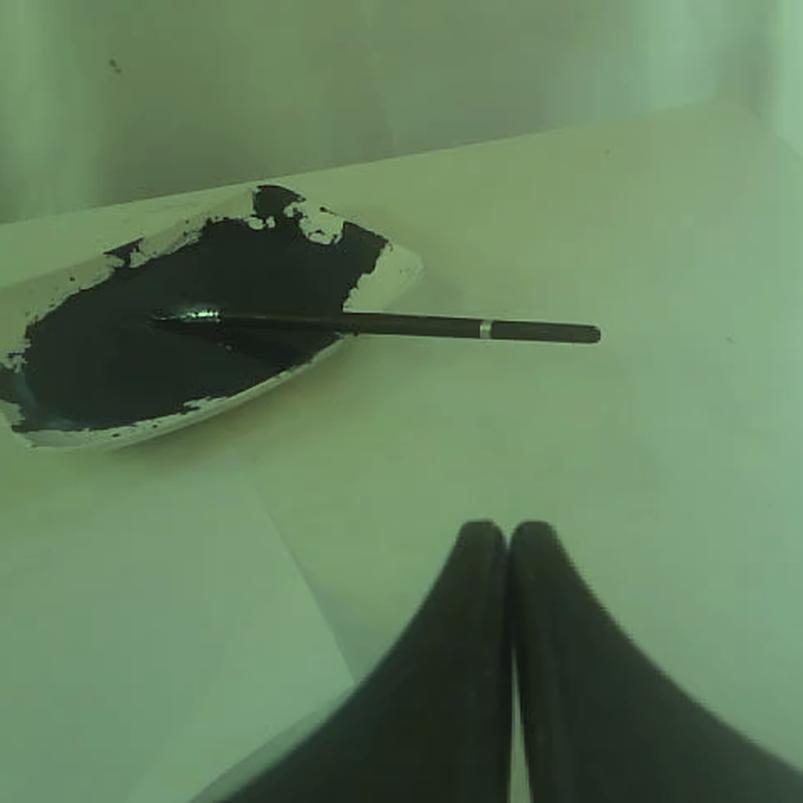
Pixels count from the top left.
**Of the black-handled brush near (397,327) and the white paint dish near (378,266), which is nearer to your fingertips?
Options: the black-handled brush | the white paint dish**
the black-handled brush

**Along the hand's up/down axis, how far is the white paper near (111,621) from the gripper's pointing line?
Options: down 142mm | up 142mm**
down 142mm

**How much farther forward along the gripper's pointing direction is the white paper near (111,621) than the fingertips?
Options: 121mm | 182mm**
182mm

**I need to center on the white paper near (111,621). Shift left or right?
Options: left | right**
left

